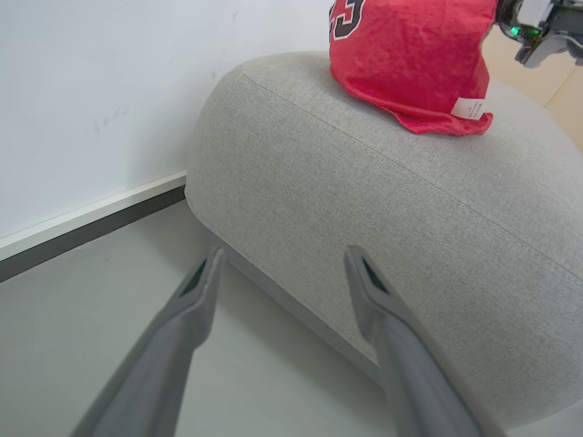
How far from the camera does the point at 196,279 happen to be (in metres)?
0.087

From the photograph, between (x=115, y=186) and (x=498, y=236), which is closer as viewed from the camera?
(x=498, y=236)

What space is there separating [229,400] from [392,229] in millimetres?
301

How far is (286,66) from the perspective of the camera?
378 mm

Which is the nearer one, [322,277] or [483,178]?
[483,178]

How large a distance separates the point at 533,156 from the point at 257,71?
34.2cm

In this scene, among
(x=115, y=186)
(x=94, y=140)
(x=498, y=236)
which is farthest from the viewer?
(x=115, y=186)

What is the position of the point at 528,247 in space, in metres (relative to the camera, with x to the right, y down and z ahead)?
(0.213, 0.027, 0.269)

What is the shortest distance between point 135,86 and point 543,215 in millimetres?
510

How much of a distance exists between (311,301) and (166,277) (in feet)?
0.833

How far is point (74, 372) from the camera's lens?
33.3 centimetres

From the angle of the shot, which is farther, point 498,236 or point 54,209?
point 54,209

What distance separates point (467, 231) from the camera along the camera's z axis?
0.280 m

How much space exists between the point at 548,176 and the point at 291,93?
0.980 feet

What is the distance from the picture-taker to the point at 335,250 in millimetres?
334

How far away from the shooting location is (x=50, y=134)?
0.348 m

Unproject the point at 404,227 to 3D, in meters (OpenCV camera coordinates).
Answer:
(0.111, 0.009, 0.296)

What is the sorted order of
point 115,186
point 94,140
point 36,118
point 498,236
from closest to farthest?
point 498,236 → point 36,118 → point 94,140 → point 115,186

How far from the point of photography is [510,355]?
0.911ft

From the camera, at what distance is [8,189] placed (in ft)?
1.107

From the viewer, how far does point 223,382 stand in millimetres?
388

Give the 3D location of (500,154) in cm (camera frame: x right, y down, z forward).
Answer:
(22.8, -7.0, 33.1)

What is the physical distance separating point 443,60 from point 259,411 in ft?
1.497
